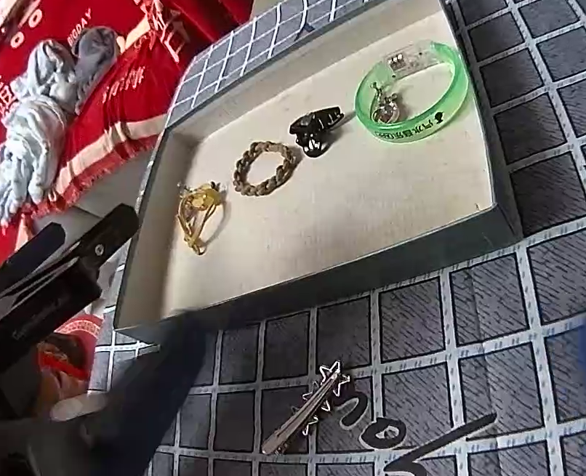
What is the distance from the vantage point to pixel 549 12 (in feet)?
0.73

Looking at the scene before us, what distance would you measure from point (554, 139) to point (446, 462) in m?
0.16

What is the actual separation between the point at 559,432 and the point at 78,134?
1.44 m

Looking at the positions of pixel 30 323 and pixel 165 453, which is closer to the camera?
pixel 30 323

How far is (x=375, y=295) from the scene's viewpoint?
0.741ft

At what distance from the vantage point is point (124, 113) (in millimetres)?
1144

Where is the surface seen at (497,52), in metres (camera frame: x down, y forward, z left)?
(-0.115, 0.239, -0.124)

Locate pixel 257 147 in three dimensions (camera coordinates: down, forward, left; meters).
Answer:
(-0.069, 0.342, 0.029)

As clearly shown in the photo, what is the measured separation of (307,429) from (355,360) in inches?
1.79

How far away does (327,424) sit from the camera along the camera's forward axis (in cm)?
21.2

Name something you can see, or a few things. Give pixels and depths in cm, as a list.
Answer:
- star hairclip [306, 407]: 21.7 cm

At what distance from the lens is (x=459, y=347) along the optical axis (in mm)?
183

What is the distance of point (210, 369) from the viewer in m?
0.28

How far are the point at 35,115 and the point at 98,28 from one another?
1.385 feet

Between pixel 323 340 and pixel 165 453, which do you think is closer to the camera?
pixel 323 340

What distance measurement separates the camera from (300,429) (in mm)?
216

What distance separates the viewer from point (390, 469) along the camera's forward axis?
179 mm

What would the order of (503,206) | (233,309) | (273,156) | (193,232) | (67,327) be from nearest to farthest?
1. (503,206)
2. (233,309)
3. (273,156)
4. (193,232)
5. (67,327)
